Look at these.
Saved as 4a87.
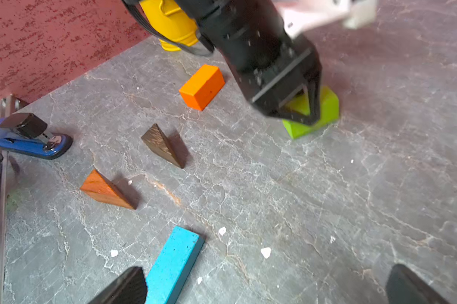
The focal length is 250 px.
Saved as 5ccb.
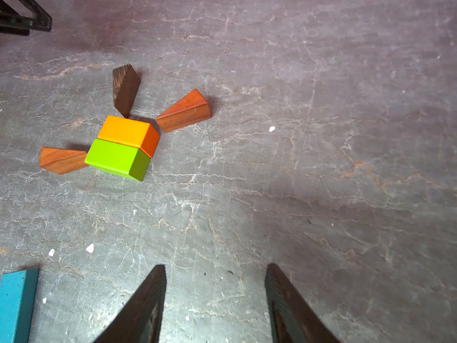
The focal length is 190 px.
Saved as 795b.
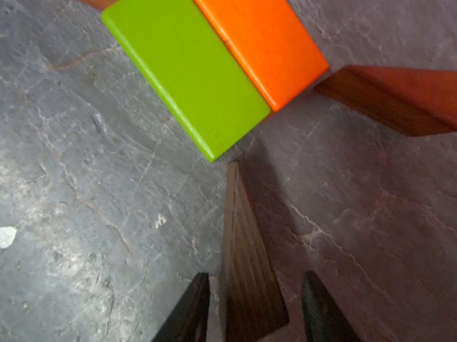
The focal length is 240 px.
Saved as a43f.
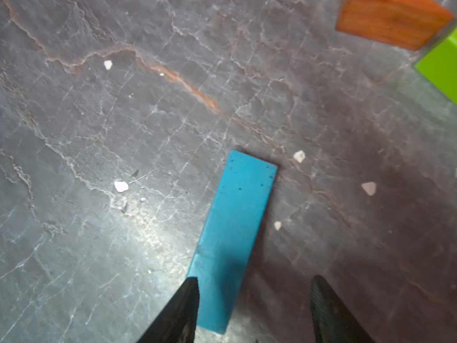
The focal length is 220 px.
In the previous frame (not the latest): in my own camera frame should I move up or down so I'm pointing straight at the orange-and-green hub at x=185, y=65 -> Up
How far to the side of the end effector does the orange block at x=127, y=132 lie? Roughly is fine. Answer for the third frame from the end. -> Left 10 cm
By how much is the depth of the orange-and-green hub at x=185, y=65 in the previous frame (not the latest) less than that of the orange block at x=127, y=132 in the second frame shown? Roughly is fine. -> 14 cm
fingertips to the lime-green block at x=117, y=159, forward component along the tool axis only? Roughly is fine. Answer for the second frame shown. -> 13 cm
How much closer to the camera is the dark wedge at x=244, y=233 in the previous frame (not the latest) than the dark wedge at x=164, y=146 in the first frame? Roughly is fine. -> 21 cm
